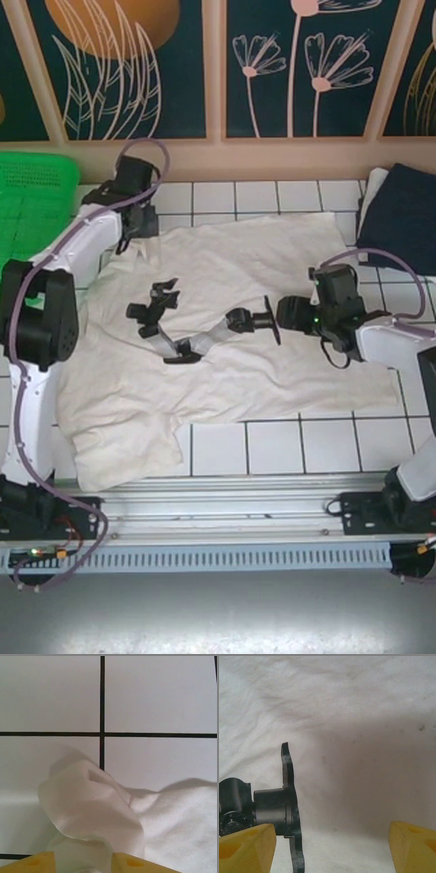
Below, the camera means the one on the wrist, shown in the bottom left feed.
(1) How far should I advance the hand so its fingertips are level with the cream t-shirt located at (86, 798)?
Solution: Around 7.0 centimetres to go.
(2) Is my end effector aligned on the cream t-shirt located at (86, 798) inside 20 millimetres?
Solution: yes
